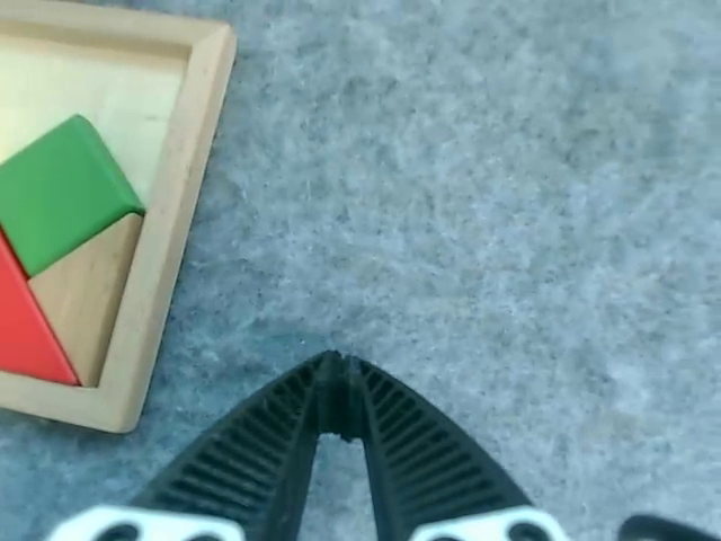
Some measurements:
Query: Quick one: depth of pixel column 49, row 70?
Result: 160 millimeters.
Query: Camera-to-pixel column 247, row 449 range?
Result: 93 millimeters.
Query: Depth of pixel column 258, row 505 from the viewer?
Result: 81 millimeters.
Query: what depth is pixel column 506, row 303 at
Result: 140 millimeters.
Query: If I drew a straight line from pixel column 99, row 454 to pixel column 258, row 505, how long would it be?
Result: 83 millimeters.
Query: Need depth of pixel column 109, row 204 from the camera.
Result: 141 millimeters.
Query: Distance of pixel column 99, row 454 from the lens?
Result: 140 millimeters.
